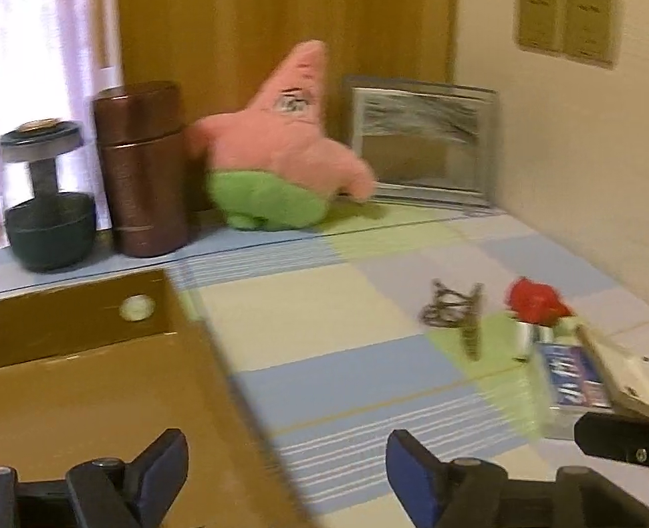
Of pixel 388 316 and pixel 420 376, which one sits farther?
pixel 388 316

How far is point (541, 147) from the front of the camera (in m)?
0.629

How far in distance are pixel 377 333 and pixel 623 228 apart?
345 millimetres

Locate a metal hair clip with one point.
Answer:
(456, 310)

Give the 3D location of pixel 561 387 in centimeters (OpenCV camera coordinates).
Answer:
(17.5, 8.5, 32.9)

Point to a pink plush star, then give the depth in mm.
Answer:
(281,152), 559 mm

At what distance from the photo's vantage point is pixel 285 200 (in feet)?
1.912

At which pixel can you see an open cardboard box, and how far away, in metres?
(61, 355), 0.383 metres

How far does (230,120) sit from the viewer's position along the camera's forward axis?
0.590 metres

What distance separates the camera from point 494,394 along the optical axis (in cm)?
36.7

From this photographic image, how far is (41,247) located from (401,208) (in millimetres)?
469

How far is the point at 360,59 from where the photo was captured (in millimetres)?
687

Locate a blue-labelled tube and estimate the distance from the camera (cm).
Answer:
(573, 383), 33.1 cm

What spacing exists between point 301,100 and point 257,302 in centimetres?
27.7

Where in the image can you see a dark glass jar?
[49,201]

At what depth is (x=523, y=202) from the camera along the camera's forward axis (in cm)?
67.8

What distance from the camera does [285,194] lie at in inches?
22.75

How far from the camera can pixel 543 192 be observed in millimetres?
642

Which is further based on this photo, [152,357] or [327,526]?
[152,357]

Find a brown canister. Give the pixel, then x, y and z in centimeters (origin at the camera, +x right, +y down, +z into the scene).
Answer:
[142, 166], at (-20.0, -11.1, 52.2)

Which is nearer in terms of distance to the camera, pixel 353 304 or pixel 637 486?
pixel 637 486

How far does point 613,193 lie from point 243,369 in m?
0.473

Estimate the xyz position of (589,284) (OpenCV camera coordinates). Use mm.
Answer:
(313, 17, 530)
